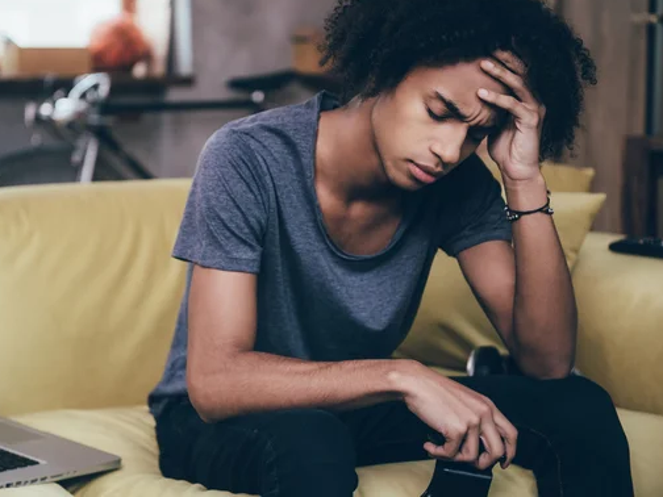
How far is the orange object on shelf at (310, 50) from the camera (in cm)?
437.1
